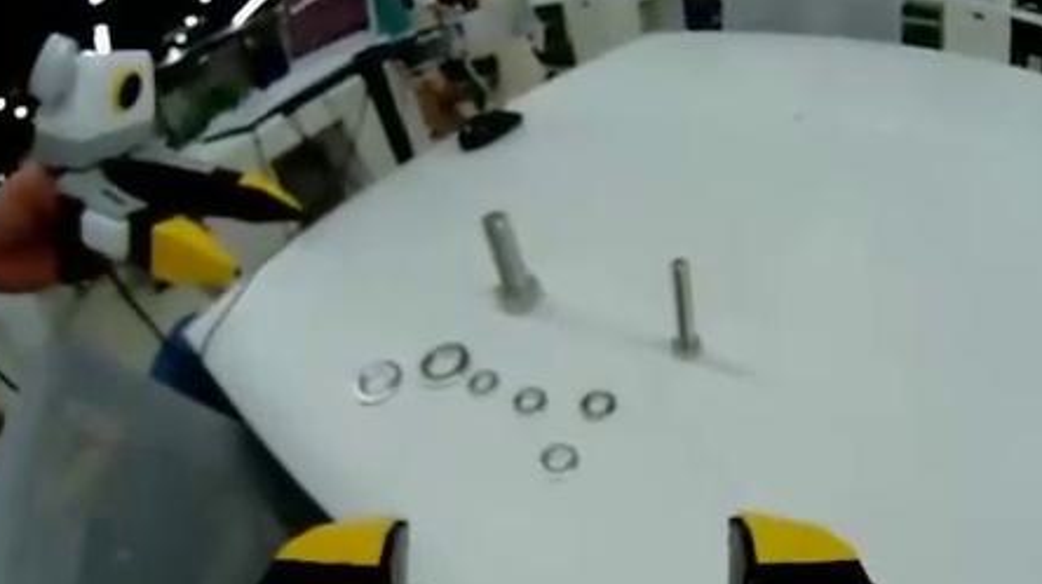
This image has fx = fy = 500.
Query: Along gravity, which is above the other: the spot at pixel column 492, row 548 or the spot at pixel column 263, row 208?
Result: The spot at pixel column 263, row 208.
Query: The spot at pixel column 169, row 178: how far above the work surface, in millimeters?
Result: About 177 mm.
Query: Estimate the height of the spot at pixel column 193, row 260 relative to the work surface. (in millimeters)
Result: About 145 mm.
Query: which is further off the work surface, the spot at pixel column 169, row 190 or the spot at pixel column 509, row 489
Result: The spot at pixel column 169, row 190.
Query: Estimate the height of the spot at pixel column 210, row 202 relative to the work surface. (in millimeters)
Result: About 149 mm.
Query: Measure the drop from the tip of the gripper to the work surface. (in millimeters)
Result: About 81 mm.
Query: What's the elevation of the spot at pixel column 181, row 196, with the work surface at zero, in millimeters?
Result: About 162 mm.
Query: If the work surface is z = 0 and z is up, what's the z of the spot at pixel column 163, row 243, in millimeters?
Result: About 159 mm.
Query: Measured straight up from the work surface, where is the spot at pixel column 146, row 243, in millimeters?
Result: About 163 mm.
